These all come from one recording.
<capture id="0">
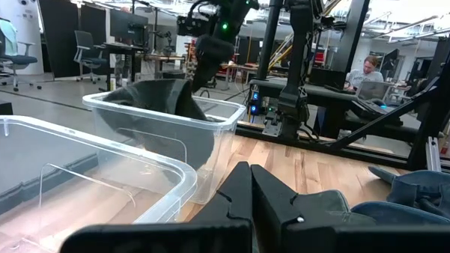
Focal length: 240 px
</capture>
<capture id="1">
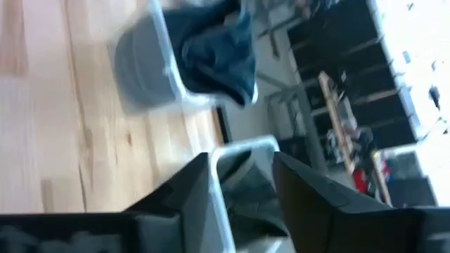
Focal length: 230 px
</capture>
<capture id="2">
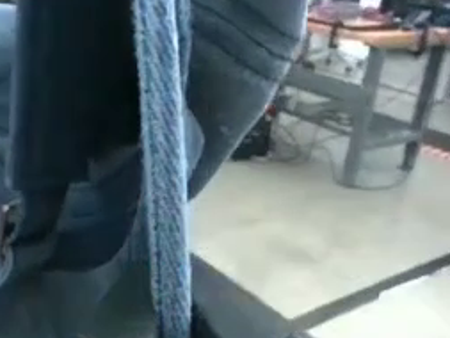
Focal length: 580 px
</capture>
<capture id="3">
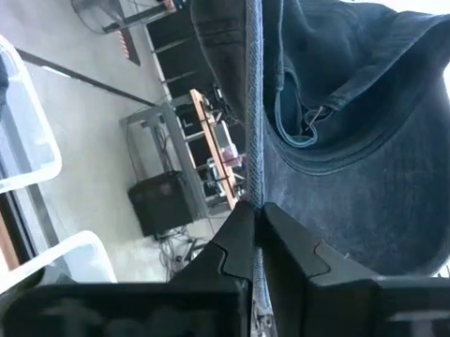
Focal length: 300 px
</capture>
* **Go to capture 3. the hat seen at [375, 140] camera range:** 17.7 centimetres
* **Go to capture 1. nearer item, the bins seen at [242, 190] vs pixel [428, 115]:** the bins seen at [242, 190]
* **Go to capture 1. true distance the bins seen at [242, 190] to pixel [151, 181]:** 18.3 centimetres
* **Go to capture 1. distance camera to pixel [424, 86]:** 297.0 centimetres
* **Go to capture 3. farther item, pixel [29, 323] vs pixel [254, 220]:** pixel [254, 220]
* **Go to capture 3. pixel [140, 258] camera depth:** 256.5 centimetres
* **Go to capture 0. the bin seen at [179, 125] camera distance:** 39.5 centimetres
